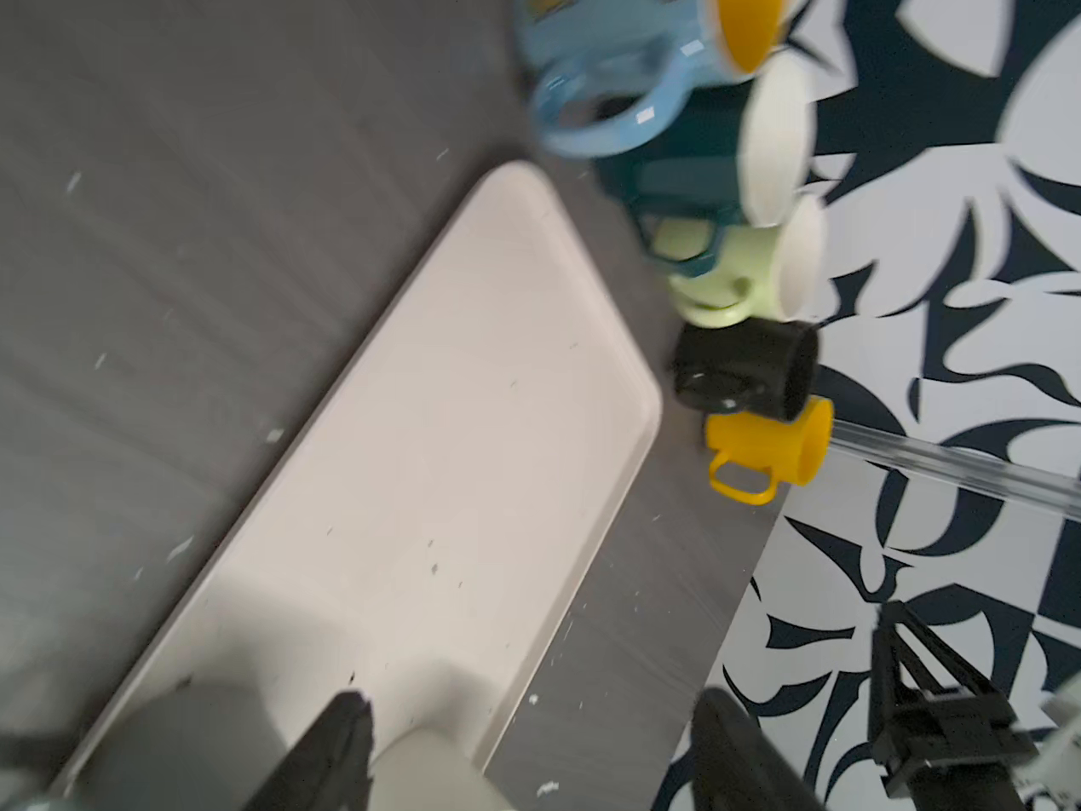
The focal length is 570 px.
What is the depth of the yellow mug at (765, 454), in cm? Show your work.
True span: about 11.7 cm
Opposite edges: (711, 464), (829, 443)
Span in the image = sqrt((829 - 711)^2 + (464 - 443)^2) = 120 px
Depth = focal length * true span / span in the image = 570 * 11.7 / 120 = 55.6 cm
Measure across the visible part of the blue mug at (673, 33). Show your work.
True span: about 13.0 cm
Opposite edges: (516, 33), (777, 33)
Span in the image = 777 - 516 = 261 px
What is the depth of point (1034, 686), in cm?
66.0
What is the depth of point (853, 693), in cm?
73.7
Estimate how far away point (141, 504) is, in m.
0.230
